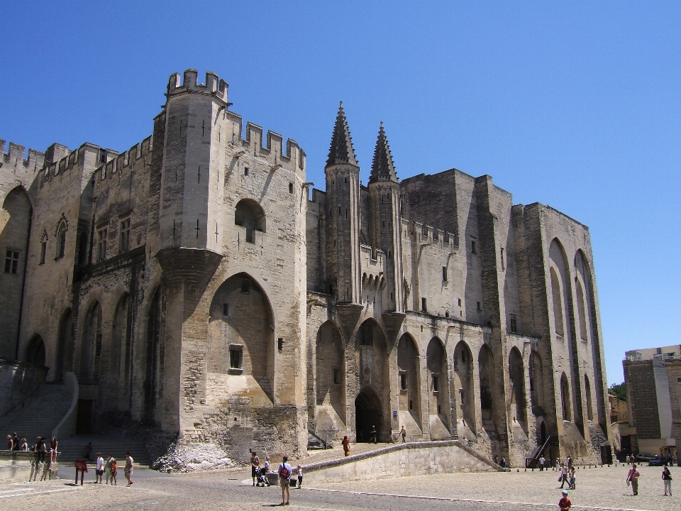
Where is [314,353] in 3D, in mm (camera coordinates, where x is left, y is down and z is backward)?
(1201, 4559, -31125)

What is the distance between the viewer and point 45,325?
32031mm

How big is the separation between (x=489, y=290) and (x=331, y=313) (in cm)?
1612

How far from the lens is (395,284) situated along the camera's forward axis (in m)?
35.7

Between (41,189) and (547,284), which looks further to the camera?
(547,284)

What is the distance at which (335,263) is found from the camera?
33.1 m

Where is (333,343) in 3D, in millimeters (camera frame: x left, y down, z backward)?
(332, 4357, -33094)

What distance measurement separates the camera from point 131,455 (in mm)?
23422

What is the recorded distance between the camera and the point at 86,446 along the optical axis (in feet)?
77.3

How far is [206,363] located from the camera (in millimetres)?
24688

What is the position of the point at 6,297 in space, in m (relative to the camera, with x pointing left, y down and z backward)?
(16.70, 2.11, -33.56)

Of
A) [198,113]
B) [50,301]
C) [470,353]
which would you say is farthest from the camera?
[470,353]

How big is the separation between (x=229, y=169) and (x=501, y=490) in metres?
16.1

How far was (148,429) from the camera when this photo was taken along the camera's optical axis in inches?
954

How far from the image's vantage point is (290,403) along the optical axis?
2692 cm

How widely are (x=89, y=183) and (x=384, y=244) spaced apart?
15234 millimetres

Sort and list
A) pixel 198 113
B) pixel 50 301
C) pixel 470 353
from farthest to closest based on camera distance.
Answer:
1. pixel 470 353
2. pixel 50 301
3. pixel 198 113

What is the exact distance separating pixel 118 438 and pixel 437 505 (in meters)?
13.6

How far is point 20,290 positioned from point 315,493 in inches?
868

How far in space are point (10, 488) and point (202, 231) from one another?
10.9 metres

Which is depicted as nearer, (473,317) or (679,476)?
(679,476)

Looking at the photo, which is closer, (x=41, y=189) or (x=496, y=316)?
(x=41, y=189)

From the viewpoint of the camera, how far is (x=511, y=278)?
157 ft
